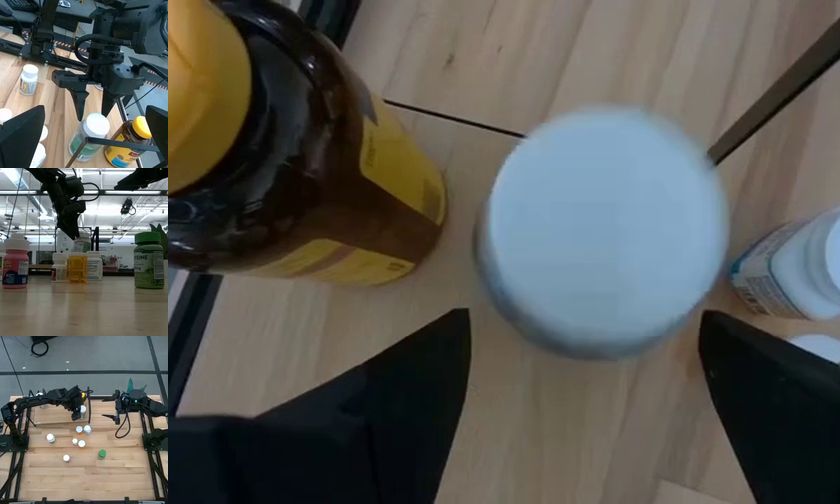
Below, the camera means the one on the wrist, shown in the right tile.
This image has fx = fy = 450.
What depth would a depth sensor at the camera report for the yellow cap located at <170, 95>? A rough figure will do. Don't use digits.
eight centimetres

Sideways move to line up with the white bottle located at <829, 266>, please. A rough figure will do. Don't use digits.
right by nine centimetres

To center the gripper on the yellow cap located at <170, 95>, go left or right?
left

Looking through the gripper camera, what's the vertical distance between the gripper's aim line and the white-capped bottle located at <607, 229>? A rough figure will do. Don't use digits.
up by three centimetres

Along the gripper's axis, how far is the white bottle located at <829, 266> ahead of the jaws? A rough figure will do. Don't use digits.
six centimetres

